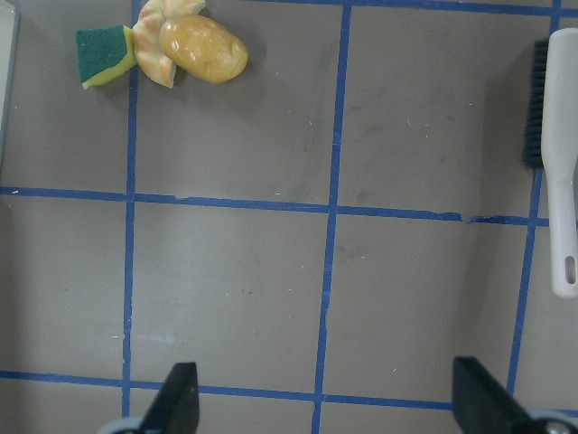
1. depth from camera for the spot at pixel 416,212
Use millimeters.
499 mm
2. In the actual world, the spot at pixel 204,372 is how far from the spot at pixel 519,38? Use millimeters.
545 mm
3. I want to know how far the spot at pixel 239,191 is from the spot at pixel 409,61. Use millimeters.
246 mm
